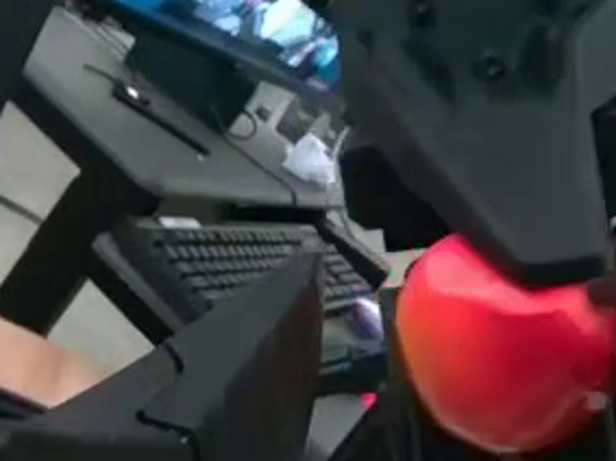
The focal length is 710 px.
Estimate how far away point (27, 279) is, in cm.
75.4
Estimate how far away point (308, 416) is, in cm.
9.7
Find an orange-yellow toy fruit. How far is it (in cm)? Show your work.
Pixel: (510, 349)
Edge pixels: (397, 313), (611, 399)
Span in pixels = sqrt((611 - 397)**2 + (399 - 313)**2) = 231 px
Actual span ~ 3.3 cm
Distance from the camera = focal length * actual span / span in pixels = 710 * 3.3 / 231 = 10.1 cm
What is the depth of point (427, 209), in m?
0.178
